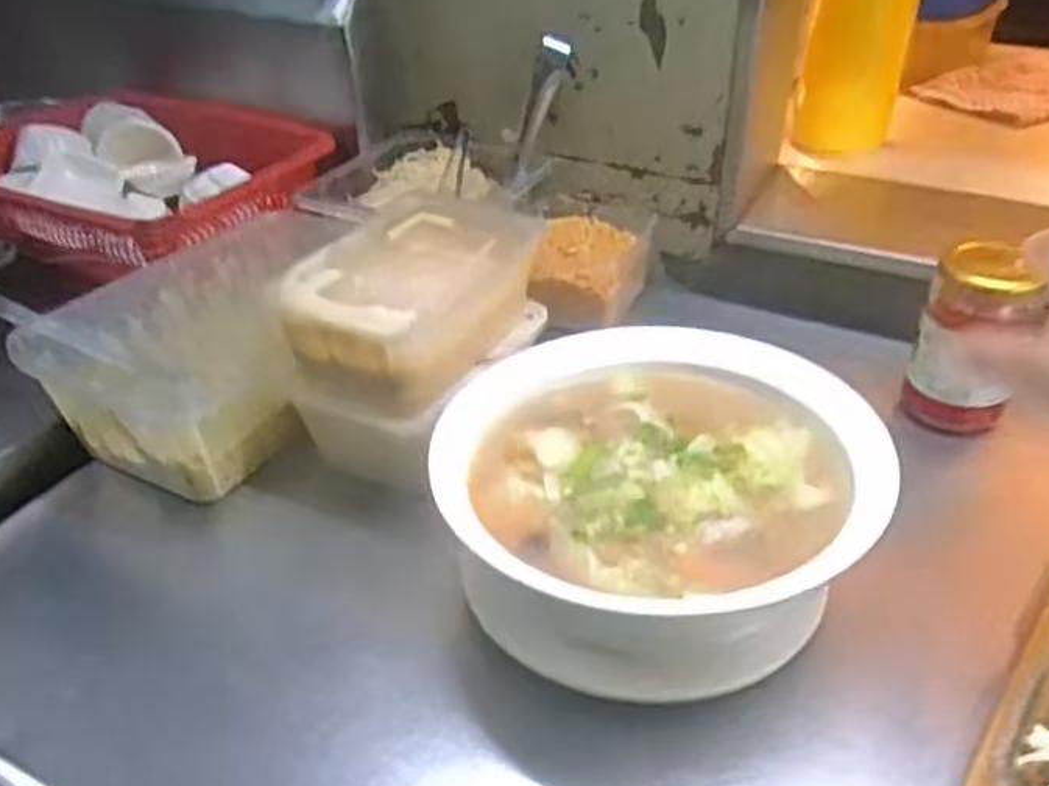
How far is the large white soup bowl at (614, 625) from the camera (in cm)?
51.8
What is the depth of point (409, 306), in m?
0.58
